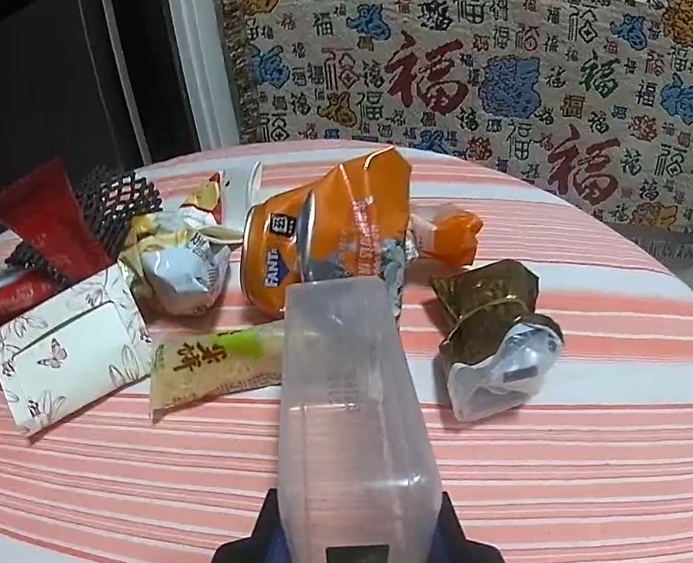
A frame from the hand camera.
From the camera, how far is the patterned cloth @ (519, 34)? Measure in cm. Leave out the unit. 56.9
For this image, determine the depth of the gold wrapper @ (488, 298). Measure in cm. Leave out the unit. 19.9
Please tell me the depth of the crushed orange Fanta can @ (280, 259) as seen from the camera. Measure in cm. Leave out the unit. 20.6
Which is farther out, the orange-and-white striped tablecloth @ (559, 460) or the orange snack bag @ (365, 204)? orange snack bag
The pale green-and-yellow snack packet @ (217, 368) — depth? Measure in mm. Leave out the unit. 189
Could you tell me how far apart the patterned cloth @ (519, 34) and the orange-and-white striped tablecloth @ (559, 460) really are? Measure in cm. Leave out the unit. 60.7
